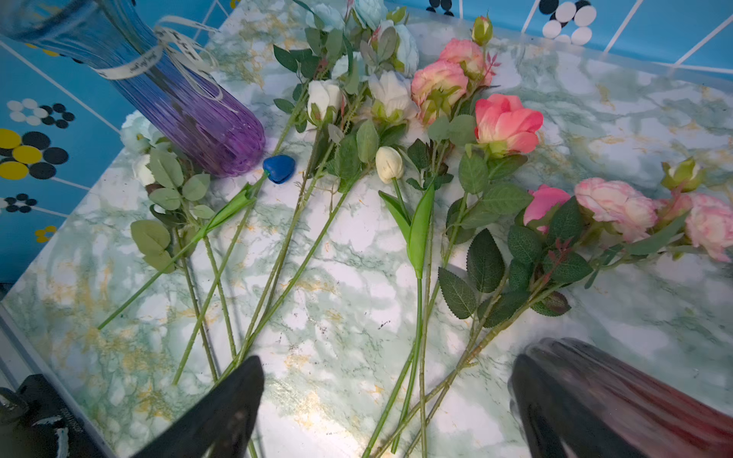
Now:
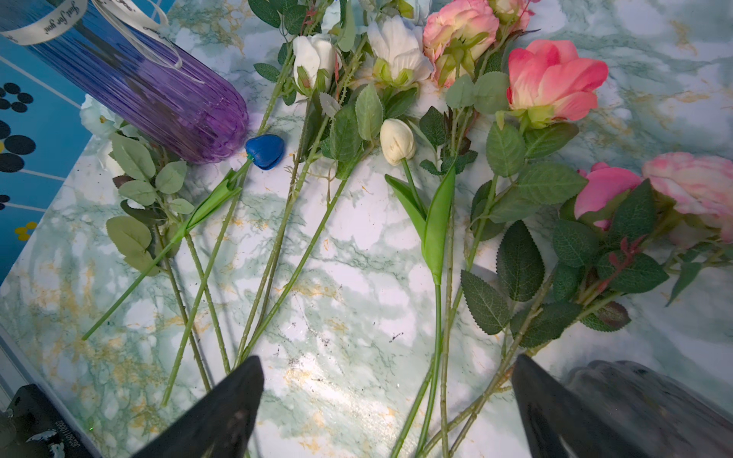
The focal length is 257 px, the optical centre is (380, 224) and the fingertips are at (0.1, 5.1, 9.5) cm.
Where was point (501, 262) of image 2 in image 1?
[470, 260]
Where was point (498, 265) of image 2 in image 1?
[468, 263]
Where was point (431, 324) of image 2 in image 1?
[414, 313]
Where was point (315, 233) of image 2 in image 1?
[318, 237]
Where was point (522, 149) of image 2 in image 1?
[486, 172]
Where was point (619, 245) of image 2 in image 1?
[555, 245]
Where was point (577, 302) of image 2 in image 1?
[527, 291]
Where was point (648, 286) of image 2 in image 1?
[579, 277]
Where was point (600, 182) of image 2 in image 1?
[542, 198]
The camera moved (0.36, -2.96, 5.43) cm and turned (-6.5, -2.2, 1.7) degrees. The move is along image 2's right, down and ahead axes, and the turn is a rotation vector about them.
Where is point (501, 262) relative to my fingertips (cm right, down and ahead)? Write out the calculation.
In image 1: (470, 260)
Lens distortion: small
Corrected for the turn = (470, 260) rotated by (6.5, 2.2, -1.7) degrees = (481, 228)
Parallax in y = 228 - 262 = -34 px
Pixels from centre = 228 - 224 = 4 px
Depth = (focal length * move down - pixels from centre * move ahead) / parallax = (257 * (-2.96) - 4 * 5.43) / (-34) = (-760.72 - 21.72) / (-34) = -782.44 / (-34) = 23.0 cm
Right of the camera ≈ 10.8 cm
Down from the camera ≈ 3.2 cm
Offset = (right, down, depth) - fingertips = (10.8, 3.2, 23.0) - (0.1, 5.1, 9.5) = (10.7, -1.9, 13.5) cm
Would closing now pinch that exact spot? no
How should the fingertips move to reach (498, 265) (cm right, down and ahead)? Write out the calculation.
In image 1: (468, 263)
Lens distortion: small
Corrected for the turn = (468, 263) rotated by (6.5, 2.2, -1.7) degrees = (479, 231)
Parallax in y = 231 - 265 = -34 px
Pixels from centre = 231 - 224 = 7 px
Depth = (focal length * move down - pixels from centre * move ahead) / parallax = (257 * (-2.96) - 7 * 5.43) / (-34) = (-760.72 - 38.01) / (-34) = -798.73 / (-34) = 23.5 cm
Right of the camera ≈ 10.8 cm
Down from the camera ≈ 3.5 cm
Offset = (right, down, depth) - fingertips = (10.8, 3.5, 23.5) - (0.1, 5.1, 9.5) = (10.7, -1.6, 14.0) cm
Would closing now pinch that exact spot? no
